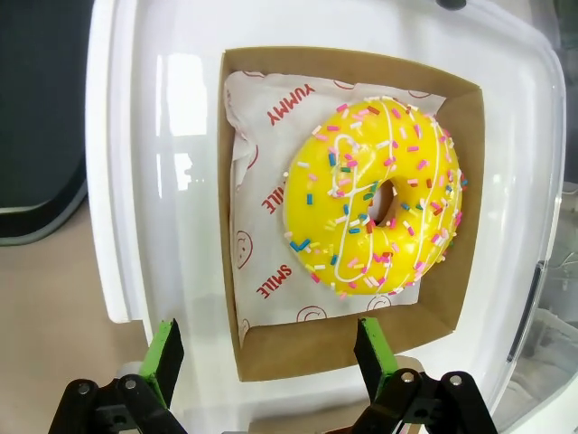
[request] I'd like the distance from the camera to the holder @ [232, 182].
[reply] 14.3 cm
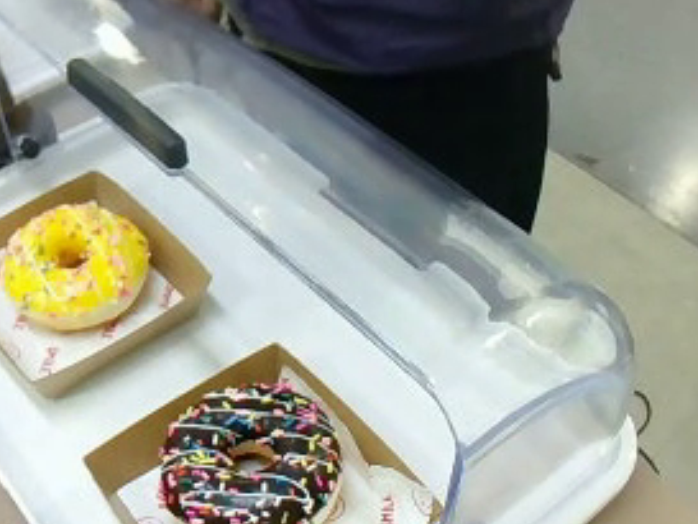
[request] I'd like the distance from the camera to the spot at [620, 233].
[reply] 183.2 cm
